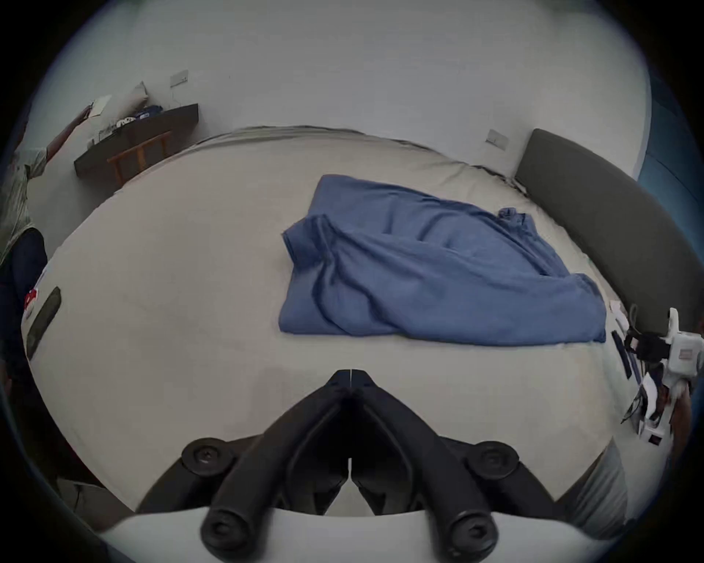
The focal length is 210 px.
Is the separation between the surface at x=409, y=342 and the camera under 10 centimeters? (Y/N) N
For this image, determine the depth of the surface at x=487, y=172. approx. 109 centimeters
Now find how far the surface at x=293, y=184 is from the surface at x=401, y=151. approx. 67 centimeters
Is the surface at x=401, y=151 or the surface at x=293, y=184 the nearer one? the surface at x=293, y=184
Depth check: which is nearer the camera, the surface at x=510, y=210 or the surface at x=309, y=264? the surface at x=309, y=264
